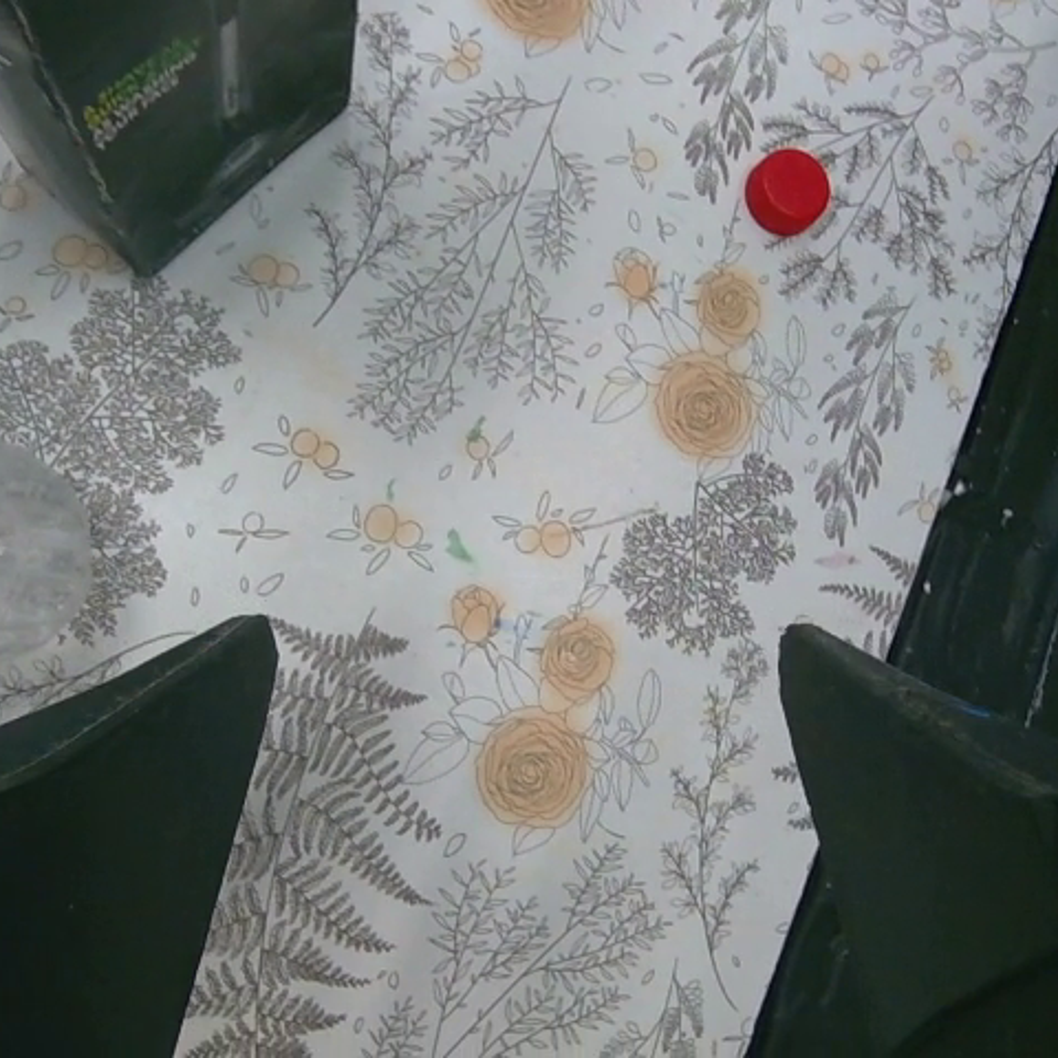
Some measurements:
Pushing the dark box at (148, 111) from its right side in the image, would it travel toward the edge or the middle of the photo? the edge
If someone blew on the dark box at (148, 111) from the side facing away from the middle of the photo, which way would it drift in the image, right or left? right
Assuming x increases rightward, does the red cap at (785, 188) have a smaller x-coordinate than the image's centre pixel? no
